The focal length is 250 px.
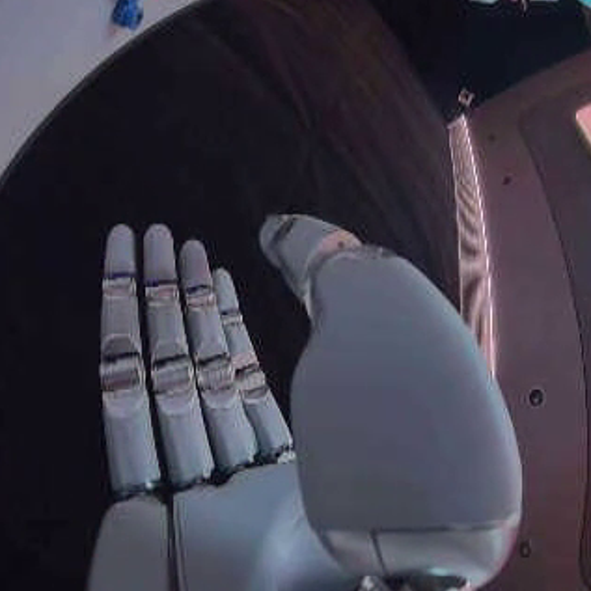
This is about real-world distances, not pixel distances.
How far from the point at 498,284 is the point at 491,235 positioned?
1.168ft

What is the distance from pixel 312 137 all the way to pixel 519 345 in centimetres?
159.8

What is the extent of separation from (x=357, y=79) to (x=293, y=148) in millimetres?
718

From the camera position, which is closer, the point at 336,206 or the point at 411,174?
the point at 336,206

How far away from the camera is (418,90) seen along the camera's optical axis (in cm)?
180.4

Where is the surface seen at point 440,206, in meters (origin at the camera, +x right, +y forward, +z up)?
(1.076, 1.647, 0.546)

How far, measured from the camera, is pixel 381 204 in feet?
3.605

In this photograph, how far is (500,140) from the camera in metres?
1.672

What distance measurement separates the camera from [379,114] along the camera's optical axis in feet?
4.064

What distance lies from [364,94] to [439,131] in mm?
1317

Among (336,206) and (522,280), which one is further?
(522,280)

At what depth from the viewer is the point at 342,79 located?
1.064m

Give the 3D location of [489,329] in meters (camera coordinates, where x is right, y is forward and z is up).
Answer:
(1.349, 1.432, -0.171)

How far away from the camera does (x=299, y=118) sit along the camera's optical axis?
84.8 centimetres

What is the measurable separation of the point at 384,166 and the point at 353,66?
0.509 m

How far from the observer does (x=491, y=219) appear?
5.399ft

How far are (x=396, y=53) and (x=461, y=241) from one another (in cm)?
139.1

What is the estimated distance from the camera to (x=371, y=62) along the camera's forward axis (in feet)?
4.307

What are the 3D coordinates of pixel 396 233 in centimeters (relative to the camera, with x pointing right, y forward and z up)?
(48.7, 115.1, 24.3)

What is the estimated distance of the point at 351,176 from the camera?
98.8 cm
